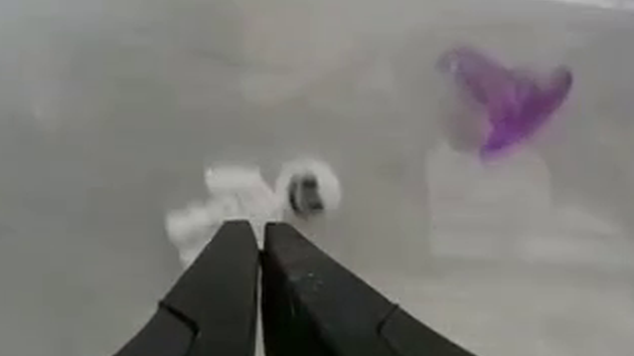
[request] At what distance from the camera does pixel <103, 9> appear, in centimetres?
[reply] 12.6 centimetres
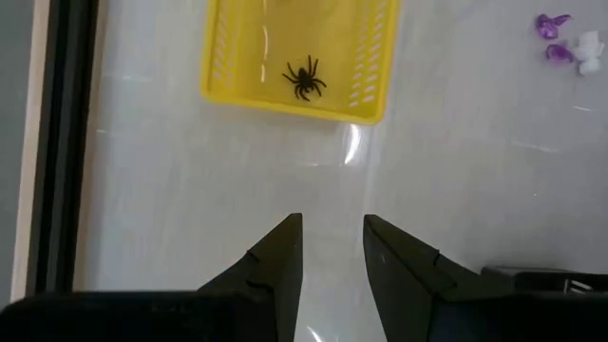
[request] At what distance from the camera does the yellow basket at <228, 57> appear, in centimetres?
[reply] 21.2 centimetres
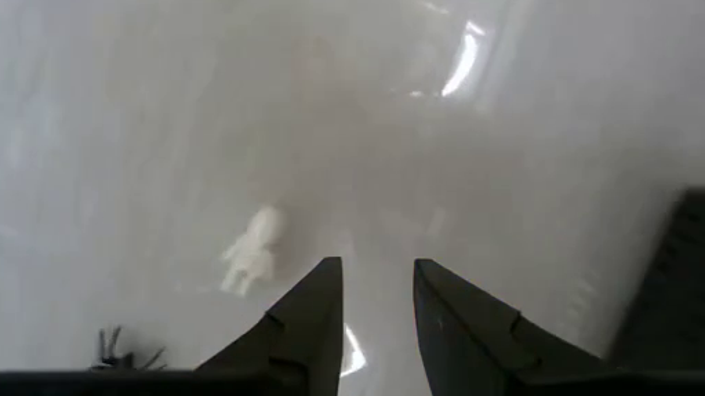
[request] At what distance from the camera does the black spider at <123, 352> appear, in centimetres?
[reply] 17.9 centimetres
